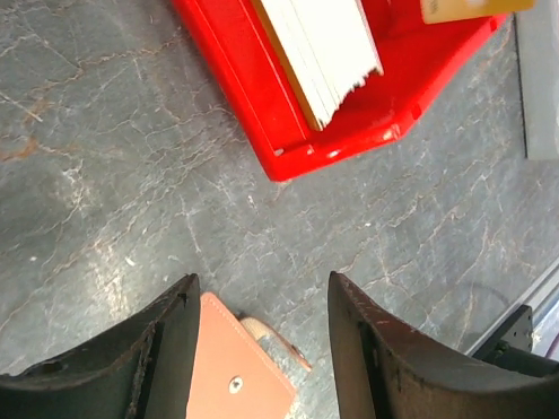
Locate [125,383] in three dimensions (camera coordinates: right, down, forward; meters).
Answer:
(-0.025, 0.028, 0.069)

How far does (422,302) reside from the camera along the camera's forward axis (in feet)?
1.278

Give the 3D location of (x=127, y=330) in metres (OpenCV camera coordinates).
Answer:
(-0.033, 0.026, 0.094)

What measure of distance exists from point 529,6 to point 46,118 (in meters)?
0.220

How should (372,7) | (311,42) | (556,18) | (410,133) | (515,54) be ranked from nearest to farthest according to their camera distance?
(311,42) < (372,7) < (410,133) < (556,18) < (515,54)

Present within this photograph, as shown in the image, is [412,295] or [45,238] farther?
[412,295]

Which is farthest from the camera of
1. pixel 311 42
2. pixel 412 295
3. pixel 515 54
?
pixel 515 54

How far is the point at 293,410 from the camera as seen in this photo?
11.61 inches

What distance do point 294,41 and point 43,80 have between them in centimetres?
10.5

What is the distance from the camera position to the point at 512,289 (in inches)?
20.36

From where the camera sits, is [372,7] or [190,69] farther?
[372,7]

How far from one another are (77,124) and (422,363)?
0.171m

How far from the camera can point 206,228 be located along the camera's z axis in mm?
236

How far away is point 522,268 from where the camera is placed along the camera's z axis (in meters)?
0.531

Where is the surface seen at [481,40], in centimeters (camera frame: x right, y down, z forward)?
(11.1, -9.3, 24.9)

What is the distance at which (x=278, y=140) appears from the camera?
0.217m

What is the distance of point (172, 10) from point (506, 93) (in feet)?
1.209

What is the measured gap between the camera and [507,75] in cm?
45.0

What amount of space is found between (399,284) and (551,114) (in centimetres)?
26.0

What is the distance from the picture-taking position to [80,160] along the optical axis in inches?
7.53

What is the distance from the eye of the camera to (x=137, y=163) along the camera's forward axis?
0.208 meters

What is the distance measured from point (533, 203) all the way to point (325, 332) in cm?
36.2

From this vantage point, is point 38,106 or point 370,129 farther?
point 370,129
